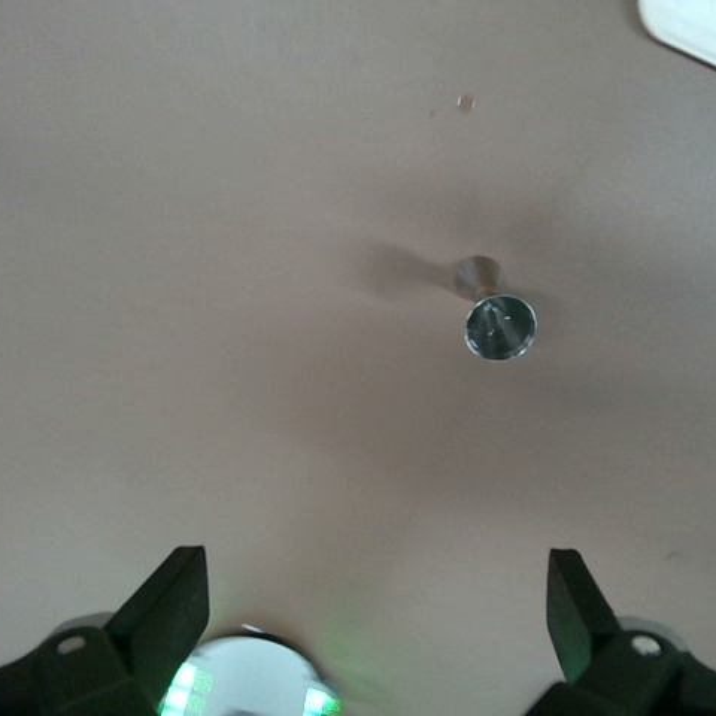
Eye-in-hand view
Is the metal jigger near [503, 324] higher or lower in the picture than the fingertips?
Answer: higher
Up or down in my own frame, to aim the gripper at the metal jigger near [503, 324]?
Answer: up
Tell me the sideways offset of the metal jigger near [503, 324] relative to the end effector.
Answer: 7.0 centimeters to the right
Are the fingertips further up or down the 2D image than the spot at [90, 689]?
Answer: up
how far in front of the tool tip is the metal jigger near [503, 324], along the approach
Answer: 22.7 centimeters
